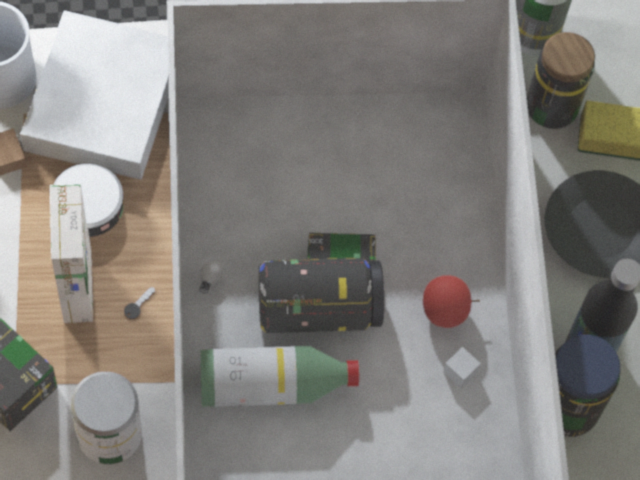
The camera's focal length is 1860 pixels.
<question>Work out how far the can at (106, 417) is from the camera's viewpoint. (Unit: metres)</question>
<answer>~2.03m</answer>
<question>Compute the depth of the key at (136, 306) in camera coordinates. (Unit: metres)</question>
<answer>~2.20m</answer>
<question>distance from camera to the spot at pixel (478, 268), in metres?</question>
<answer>~2.24m</answer>
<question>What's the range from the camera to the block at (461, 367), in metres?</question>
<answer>~2.16m</answer>
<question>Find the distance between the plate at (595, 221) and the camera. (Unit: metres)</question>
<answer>~2.28m</answer>
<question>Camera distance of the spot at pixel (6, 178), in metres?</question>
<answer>~2.27m</answer>
